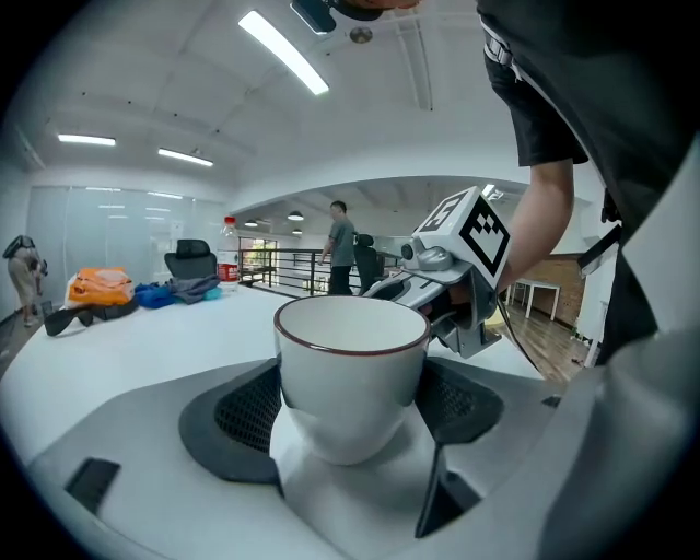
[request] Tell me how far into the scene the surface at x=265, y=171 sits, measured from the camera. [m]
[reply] It's roughly 3.25 metres from the lens.
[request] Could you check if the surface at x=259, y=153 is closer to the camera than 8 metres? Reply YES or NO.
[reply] YES
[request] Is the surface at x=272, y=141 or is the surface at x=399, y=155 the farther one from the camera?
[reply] The farther one is the surface at x=272, y=141.
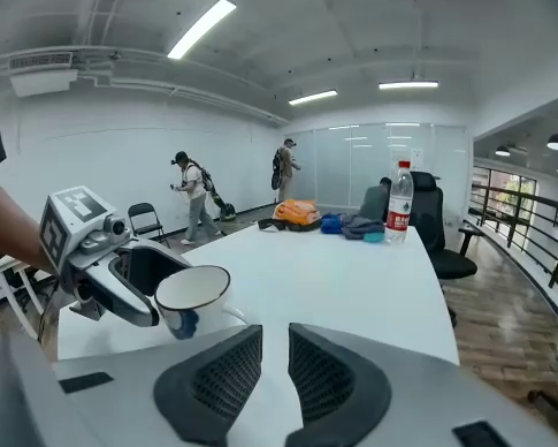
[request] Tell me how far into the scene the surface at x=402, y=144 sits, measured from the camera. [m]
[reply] It's roughly 3.78 metres from the lens.
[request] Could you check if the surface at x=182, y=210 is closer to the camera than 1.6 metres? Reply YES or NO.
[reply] NO
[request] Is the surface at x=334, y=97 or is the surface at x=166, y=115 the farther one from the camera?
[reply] The farther one is the surface at x=334, y=97.
